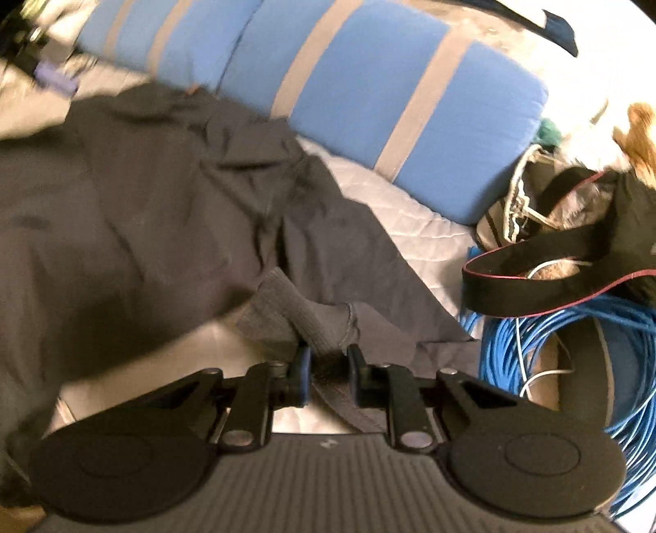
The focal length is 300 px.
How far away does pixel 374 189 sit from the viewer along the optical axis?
1.415 feet

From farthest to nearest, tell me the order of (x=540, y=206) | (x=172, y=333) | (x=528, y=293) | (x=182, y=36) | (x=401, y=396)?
(x=182, y=36) > (x=540, y=206) > (x=528, y=293) > (x=172, y=333) > (x=401, y=396)

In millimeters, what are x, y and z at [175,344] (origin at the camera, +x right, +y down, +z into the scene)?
(-112, 50, 205)

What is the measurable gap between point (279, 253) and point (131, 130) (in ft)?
1.041

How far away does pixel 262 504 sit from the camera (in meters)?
0.039

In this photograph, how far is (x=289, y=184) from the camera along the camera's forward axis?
1.311 feet

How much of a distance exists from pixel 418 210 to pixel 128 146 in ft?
1.499

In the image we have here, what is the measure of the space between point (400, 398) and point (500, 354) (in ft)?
0.999

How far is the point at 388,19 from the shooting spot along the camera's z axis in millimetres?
386

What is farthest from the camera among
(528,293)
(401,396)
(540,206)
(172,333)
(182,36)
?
(182,36)

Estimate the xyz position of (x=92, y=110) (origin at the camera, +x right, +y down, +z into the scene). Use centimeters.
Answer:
(-38.2, -27.4, 33.5)

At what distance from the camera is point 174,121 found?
0.398 m

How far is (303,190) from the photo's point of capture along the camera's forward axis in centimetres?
38.3

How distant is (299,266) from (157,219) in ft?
0.499

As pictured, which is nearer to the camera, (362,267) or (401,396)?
(401,396)

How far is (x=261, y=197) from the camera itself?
1.101 ft

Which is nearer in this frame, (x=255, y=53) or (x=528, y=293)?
(x=528, y=293)

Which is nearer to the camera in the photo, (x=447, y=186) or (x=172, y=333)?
(x=172, y=333)

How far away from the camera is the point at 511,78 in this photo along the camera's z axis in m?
0.364

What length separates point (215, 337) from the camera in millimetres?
223

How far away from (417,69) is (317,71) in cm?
17.5

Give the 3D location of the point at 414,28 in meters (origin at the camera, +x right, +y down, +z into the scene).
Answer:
(0.155, -0.431, 0.381)

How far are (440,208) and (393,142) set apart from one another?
0.455 feet
